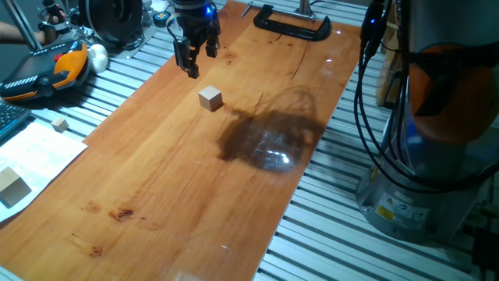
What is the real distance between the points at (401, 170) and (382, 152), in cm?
5.9
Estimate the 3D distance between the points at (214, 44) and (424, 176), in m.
0.531
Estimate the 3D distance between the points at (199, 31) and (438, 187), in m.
0.566
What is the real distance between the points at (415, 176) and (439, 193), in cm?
5.8
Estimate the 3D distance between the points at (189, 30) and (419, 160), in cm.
51.5
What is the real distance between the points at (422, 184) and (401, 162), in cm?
5.4
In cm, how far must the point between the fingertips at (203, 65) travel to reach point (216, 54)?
4.6
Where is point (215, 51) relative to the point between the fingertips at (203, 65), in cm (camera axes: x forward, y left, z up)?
0.8, -2.9, 3.7
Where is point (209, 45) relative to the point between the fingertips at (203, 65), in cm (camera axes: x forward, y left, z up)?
0.5, -1.4, 4.9
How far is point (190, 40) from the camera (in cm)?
75.3
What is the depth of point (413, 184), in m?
0.665
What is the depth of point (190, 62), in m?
0.780
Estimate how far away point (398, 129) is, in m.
0.697
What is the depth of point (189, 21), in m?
0.723
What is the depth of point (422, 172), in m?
0.655
